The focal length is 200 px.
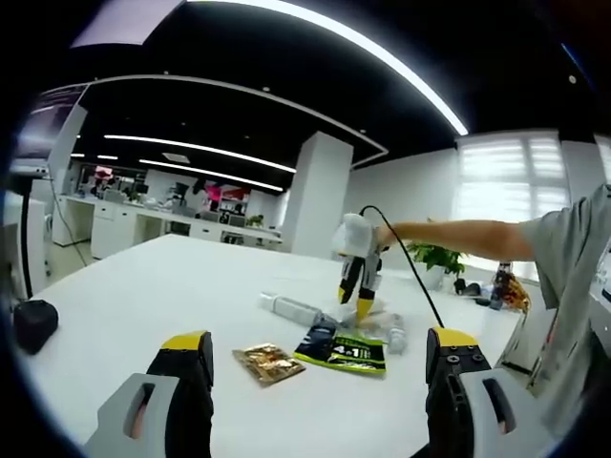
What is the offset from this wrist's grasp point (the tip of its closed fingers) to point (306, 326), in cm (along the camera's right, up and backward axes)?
(-1.1, -9.6, -19.4)

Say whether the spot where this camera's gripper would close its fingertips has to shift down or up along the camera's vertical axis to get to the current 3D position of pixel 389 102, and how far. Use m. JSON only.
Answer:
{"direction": "up", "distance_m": 1.869}

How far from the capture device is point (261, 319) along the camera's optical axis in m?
0.308

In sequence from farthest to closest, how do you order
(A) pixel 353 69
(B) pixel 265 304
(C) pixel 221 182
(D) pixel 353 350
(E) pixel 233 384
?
(C) pixel 221 182, (A) pixel 353 69, (B) pixel 265 304, (D) pixel 353 350, (E) pixel 233 384

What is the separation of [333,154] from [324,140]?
11.25 inches

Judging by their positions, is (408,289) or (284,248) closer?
(408,289)

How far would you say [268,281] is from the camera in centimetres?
54.2

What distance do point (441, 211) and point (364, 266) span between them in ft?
8.633

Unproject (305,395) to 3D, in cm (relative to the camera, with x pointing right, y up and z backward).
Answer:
(-1.0, -15.5, -15.8)

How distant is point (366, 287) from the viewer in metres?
0.375

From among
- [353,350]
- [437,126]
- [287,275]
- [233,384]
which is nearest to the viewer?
[233,384]

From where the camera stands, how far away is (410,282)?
1.003 meters

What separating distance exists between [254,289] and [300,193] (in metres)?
2.934

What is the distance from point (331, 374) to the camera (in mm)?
200

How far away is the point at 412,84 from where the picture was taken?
1.381 m

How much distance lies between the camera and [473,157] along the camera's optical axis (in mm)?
1966

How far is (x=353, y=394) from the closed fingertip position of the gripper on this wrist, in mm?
131

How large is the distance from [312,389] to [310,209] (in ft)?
10.148

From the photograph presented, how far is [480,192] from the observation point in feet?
6.166

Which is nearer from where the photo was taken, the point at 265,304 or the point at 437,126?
the point at 265,304

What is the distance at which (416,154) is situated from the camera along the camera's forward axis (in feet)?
9.450

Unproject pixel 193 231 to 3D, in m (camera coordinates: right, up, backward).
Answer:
(-1.466, 0.100, -2.128)

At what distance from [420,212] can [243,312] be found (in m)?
2.950

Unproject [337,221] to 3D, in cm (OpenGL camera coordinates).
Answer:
(38.3, 30.3, -342.4)

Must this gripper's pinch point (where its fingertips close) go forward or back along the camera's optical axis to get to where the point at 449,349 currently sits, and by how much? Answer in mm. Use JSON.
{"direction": "back", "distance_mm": 53}

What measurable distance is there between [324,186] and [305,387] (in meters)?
3.242

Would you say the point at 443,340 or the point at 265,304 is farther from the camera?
the point at 265,304
